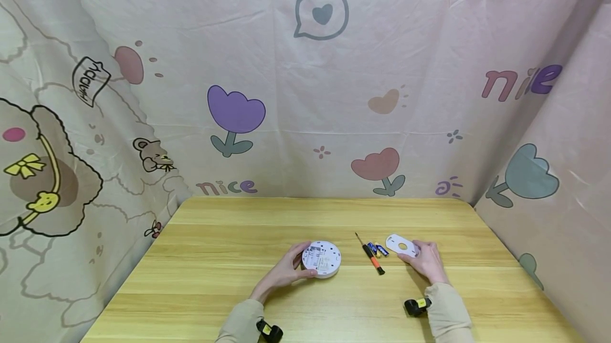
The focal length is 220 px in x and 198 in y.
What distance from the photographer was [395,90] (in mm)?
538

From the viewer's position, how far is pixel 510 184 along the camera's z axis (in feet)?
1.919

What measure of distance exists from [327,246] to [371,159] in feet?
1.019

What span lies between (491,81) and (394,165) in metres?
0.322

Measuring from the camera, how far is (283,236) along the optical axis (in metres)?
0.650

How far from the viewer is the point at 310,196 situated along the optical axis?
2.589 ft

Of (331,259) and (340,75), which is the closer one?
(340,75)

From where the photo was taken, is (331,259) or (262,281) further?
(331,259)

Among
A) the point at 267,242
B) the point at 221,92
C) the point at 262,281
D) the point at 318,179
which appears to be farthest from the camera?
the point at 318,179

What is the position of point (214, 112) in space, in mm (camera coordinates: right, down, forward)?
(-248, -166, 563)

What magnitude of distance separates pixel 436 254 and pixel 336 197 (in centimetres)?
35.4

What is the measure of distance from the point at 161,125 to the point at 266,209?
40.0cm

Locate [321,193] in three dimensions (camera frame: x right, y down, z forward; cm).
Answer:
(3.6, 9.1, 78.0)

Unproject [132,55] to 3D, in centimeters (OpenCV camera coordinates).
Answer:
(-36.7, -26.4, 45.5)

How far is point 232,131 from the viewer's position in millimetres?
597

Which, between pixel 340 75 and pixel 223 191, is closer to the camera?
pixel 340 75

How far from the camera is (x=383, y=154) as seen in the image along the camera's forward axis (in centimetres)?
66.6

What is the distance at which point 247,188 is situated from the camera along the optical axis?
760 mm

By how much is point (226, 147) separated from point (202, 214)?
26.8 centimetres

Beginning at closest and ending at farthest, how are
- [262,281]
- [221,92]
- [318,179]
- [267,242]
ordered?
[262,281]
[221,92]
[267,242]
[318,179]

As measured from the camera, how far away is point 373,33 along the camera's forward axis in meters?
0.450

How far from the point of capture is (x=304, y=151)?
0.646 metres

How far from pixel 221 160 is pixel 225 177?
0.082 meters
